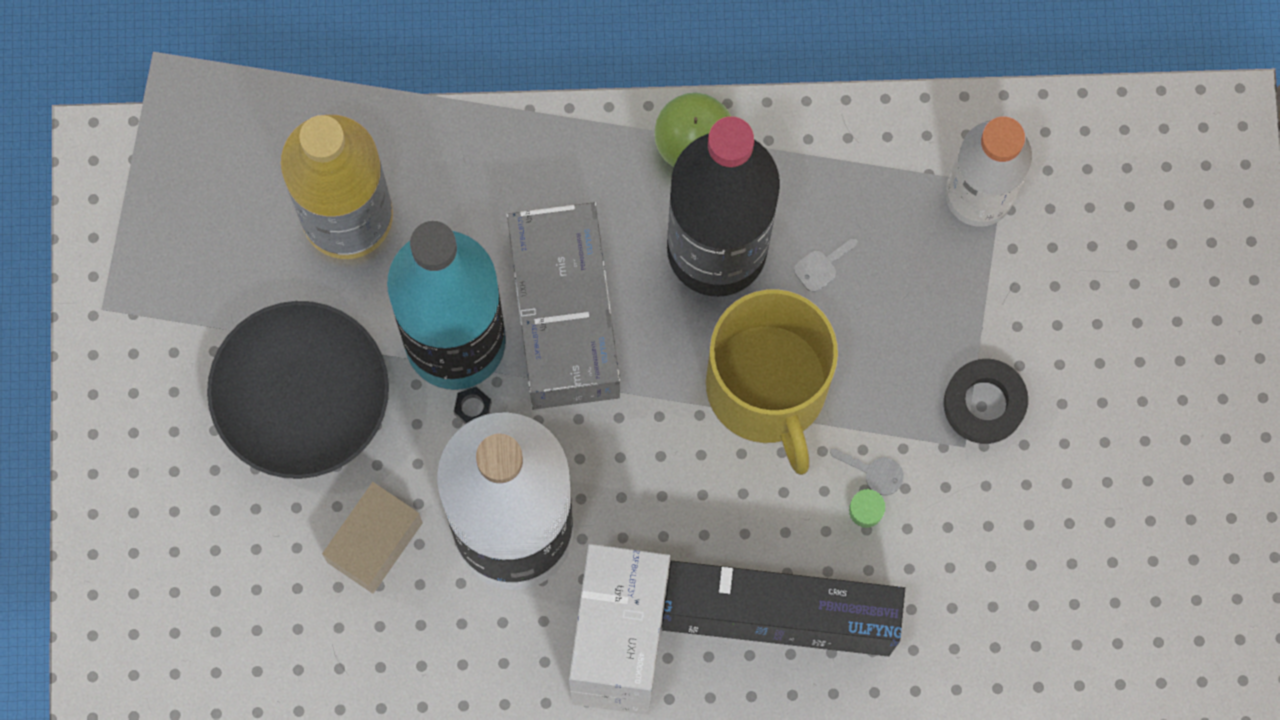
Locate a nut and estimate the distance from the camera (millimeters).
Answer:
[466,396], 2380 millimeters

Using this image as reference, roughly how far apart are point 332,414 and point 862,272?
410mm

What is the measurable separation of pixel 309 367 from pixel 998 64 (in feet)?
3.68

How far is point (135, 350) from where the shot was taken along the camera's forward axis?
2.40 meters

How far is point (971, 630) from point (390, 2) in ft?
3.92

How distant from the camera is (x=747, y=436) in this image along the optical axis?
2374 millimetres

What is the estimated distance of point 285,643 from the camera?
2354 millimetres

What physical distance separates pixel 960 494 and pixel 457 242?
0.45 m

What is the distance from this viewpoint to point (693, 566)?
89.42 inches

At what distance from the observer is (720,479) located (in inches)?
93.77

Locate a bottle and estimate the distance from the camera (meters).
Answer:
(447, 307), 2.184 meters

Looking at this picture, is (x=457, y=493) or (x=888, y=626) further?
(x=888, y=626)

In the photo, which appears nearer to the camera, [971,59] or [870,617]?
[870,617]

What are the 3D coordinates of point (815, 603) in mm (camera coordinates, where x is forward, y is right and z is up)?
(2267, 124, -172)

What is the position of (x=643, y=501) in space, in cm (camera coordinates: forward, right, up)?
(237.8, 0.3, -10.5)

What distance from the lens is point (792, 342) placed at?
2398mm

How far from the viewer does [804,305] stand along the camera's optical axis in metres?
2.30

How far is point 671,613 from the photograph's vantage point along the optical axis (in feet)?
7.43

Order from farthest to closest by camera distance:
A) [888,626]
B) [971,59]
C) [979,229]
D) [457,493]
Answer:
[971,59]
[979,229]
[888,626]
[457,493]
